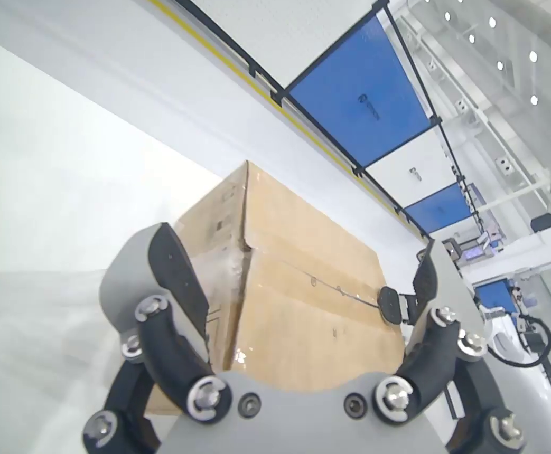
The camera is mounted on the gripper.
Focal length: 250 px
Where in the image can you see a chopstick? I can't see the chopstick here.
How far into the scene is the box at (x=297, y=287), counting from the camera? Answer in a sentence. The camera sees the box at (x=297, y=287) at a depth of 25cm.
Which has the lower depth value, the spot at pixel (x=139, y=191) or the spot at pixel (x=442, y=227)? Answer in a sentence. Weighing the spot at pixel (x=139, y=191) against the spot at pixel (x=442, y=227) for camera distance, the nearer is the spot at pixel (x=139, y=191).
